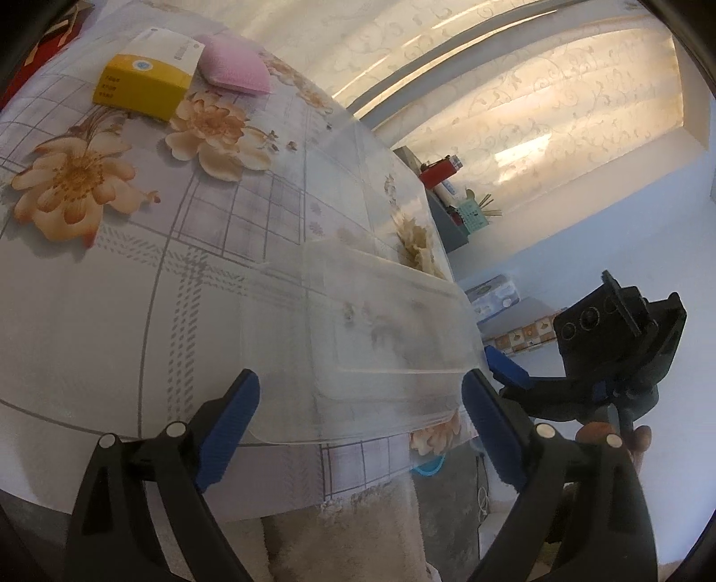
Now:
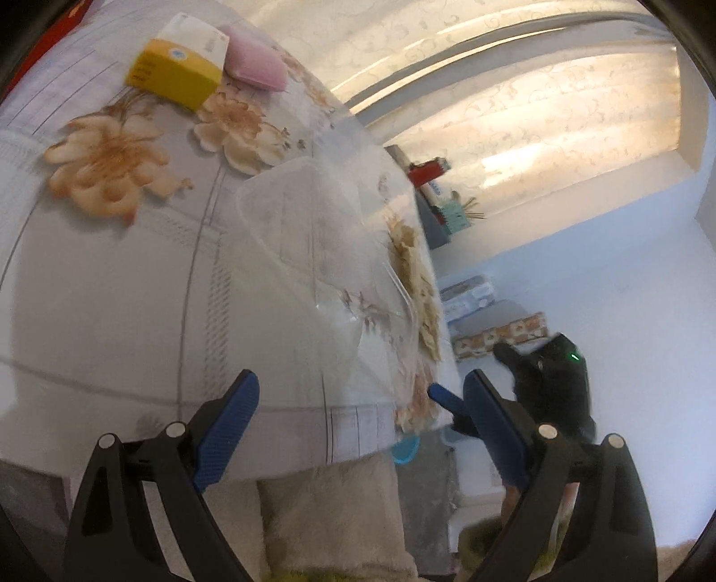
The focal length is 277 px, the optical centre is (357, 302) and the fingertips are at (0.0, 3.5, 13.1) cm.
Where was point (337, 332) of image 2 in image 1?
[335, 349]
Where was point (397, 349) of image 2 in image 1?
[413, 364]
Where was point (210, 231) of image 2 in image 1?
[178, 245]
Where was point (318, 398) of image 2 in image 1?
[312, 427]
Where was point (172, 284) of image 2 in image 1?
[134, 307]
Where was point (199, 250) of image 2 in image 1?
[164, 267]
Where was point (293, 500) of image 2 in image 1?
[298, 533]
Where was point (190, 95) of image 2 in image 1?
[159, 105]
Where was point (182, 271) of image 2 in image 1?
[145, 291]
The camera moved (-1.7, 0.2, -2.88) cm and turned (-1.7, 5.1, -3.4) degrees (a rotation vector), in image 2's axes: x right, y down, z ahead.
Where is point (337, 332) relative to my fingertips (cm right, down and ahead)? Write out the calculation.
Match in image 1: (335, 349)
Lens distortion: small
With the camera's turn undone = (335, 349) rotated by (1.7, -5.1, 3.4) degrees = (308, 339)
Shift in x = 308 − 337 = -29 px
Pixels from centre = 308 − 357 = -49 px
Depth = (focal length × move right − pixels from centre × move ahead) ÷ shift = (277 × (-1.7) − (-49) × (-2.88)) ÷ (-29) = (-470.9 − 141.12) ÷ (-29) = -612.02 ÷ (-29) = 21.1 cm
Right of the camera = (x − centre x) × depth ÷ focal length = (337 − 357) × 21.1 ÷ 277 = -1.5 cm
Down from the camera = (y − centre y) × depth ÷ focal length = (332 − 302) × 21.1 ÷ 277 = 2.3 cm
From the fingertips = (right, down, depth) − fingertips = (-1.5, 2.3, 21.1) − (0.0, 3.5, 13.1) = (-1.5, -1.2, 8.0) cm
Between the fingers? no
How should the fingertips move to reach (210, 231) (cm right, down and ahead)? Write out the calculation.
Match in image 1: (178, 245)
Lens distortion: too large to triangulate
Depth ≈ 13.9 cm
Right of the camera ≈ -8.5 cm
Down from the camera ≈ -4.1 cm
From the fingertips = (right, down, depth) − fingertips = (-8.5, -4.1, 13.9) − (0.0, 3.5, 13.1) = (-8.5, -7.6, 0.8) cm
Between the fingers? no
